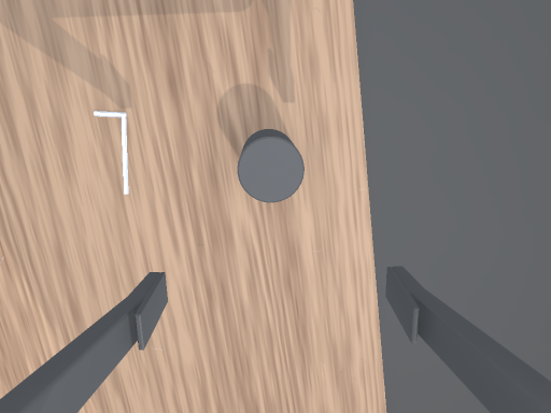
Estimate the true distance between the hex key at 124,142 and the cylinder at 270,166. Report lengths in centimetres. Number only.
11.5

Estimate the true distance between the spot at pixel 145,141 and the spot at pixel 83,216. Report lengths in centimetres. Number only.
7.2

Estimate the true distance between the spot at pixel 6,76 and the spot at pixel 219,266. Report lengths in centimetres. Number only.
19.1

